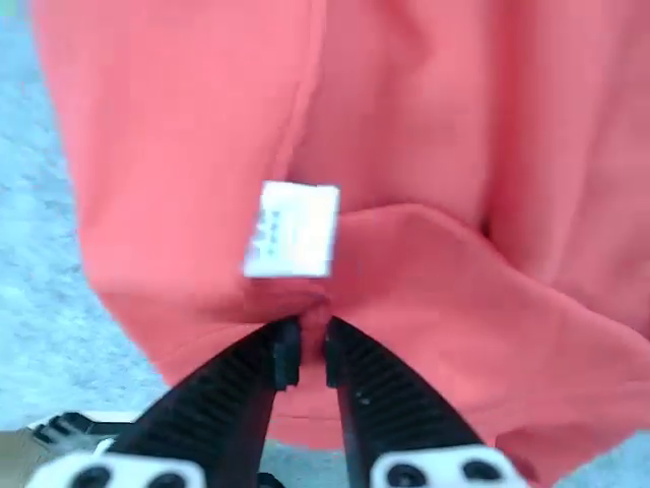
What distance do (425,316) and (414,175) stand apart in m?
0.050

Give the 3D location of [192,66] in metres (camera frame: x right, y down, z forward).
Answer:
(-0.027, -0.039, 0.103)

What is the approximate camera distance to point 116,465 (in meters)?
0.073

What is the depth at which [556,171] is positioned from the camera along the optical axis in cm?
11.5

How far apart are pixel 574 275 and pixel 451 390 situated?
55 millimetres

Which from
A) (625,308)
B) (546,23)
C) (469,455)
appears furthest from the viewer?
(625,308)

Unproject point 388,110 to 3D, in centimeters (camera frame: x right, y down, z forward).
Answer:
(1.8, -3.1, 11.2)

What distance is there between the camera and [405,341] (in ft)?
0.496

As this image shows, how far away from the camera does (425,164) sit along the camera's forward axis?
11.9cm

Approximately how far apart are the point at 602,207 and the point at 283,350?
92mm

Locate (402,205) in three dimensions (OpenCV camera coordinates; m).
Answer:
(0.024, -0.009, 0.124)

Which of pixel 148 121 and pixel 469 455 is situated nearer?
pixel 469 455

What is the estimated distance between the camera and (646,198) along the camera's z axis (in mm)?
121

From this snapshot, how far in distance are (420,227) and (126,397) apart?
0.166m

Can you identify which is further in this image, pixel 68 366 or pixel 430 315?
pixel 68 366

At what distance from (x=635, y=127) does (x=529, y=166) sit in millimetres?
26

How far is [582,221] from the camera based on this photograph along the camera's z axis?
125mm

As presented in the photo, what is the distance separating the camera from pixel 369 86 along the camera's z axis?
0.108m

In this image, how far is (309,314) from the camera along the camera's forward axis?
139mm

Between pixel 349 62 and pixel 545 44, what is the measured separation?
4.2 cm

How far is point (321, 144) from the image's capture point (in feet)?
0.376

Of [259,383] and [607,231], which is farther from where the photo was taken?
[607,231]

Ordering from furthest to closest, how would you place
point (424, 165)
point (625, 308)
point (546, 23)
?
point (625, 308)
point (424, 165)
point (546, 23)
